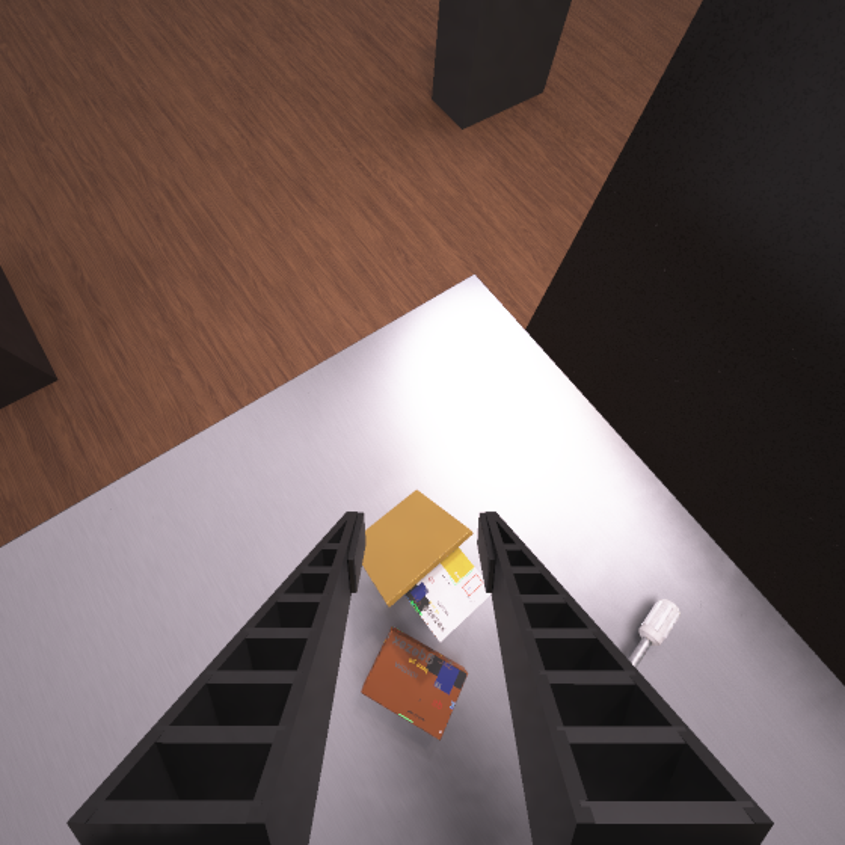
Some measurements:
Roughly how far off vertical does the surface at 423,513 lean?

approximately 37°

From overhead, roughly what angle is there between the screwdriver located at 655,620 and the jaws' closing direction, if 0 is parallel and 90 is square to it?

approximately 47°

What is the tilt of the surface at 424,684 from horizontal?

approximately 0°

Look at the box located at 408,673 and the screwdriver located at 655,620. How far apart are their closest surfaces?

approximately 13.4 centimetres

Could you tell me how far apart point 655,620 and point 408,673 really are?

approximately 23.9 centimetres

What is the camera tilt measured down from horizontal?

approximately 70°

